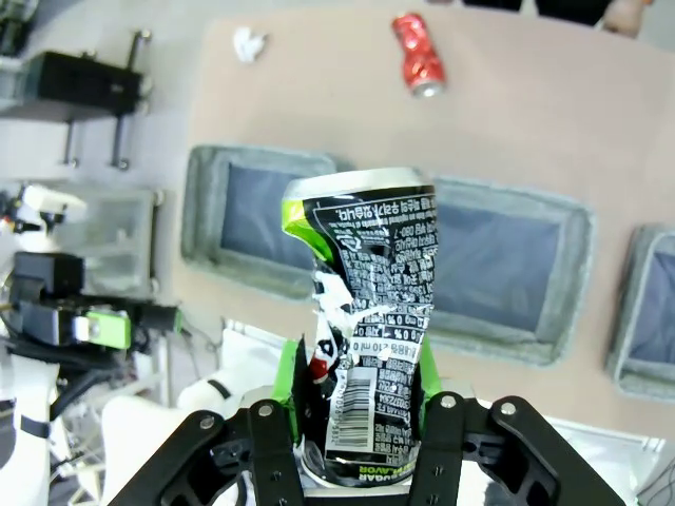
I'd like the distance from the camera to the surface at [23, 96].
140.0 cm
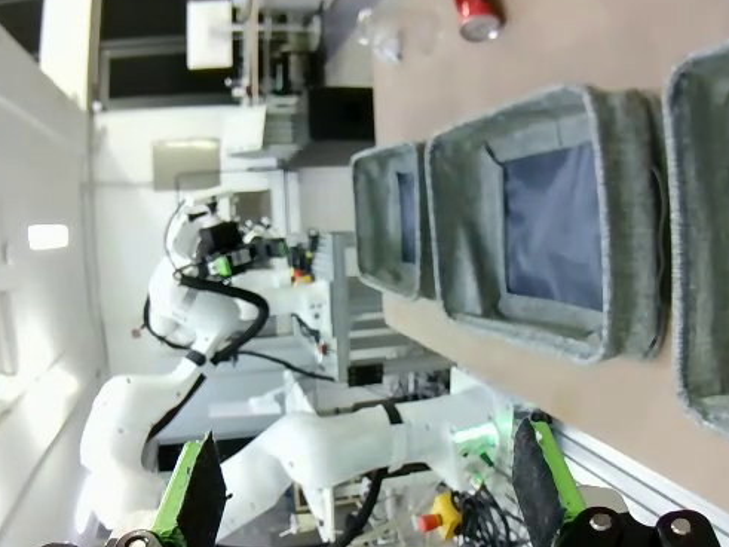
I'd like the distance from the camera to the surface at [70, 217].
453.1 cm
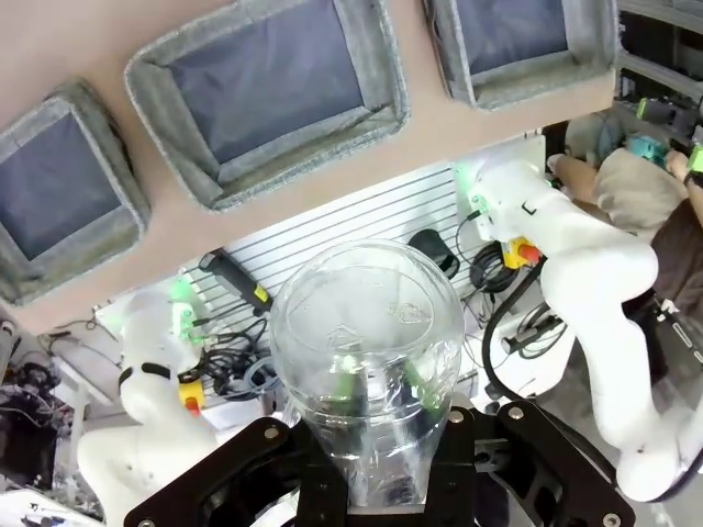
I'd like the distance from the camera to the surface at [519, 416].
10.5 cm
